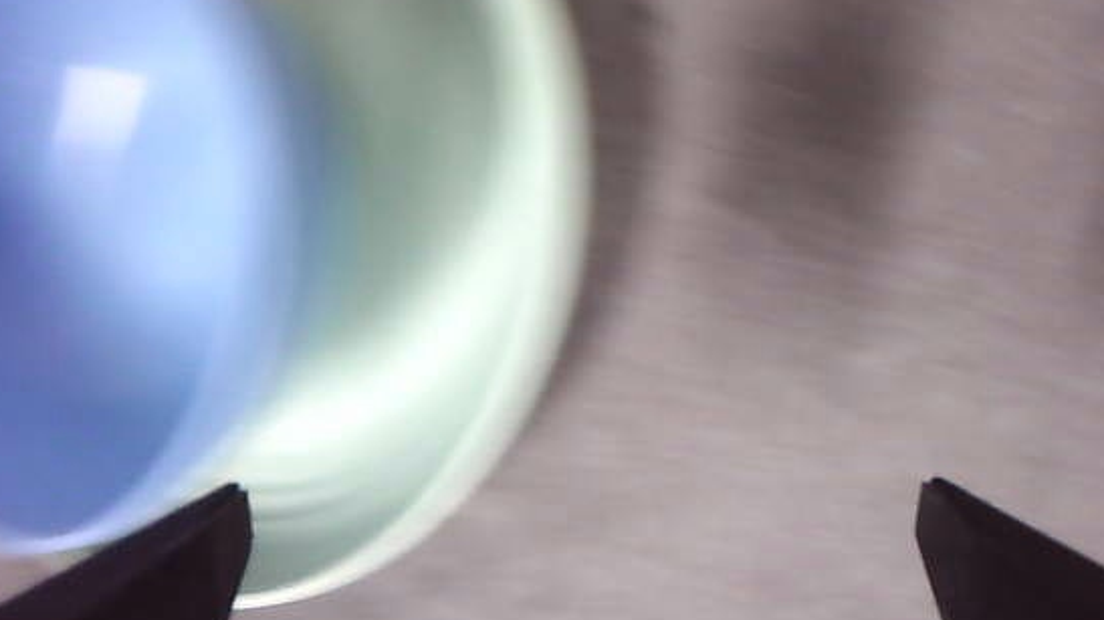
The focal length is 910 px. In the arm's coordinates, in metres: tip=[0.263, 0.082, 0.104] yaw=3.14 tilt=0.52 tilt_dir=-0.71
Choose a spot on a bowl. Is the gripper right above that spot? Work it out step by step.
Bowl: at (85, 196)
Going straight down, the gripper lands at: (734, 418)
Error right in the picture ≈ -0.167 m
Error up in the picture ≈ 0.049 m
Picture right, in the arm's axes = (cos(yaw), sin(yaw)) = (cos(3.14), sin(3.14)) = (-1.000, 0.002)
Picture up, in the arm's axes = (-sin(yaw), cos(yaw)) = (-0.002, -1.000)
Move = error right × picture right + error up × picture up = -0.167 × (-1.000, 0.002) + 0.049 × (-0.002, -1.000) = (0.167, -0.049) m
Target = tip + move = (0.263, 0.082) + (0.167, -0.049) = (0.430, 0.033) m
Length of the move = √(0.167² + (-0.049)²) = 0.174 m
Lined up (within 0.02 m)? 0.174 ≥ 0.02, so no
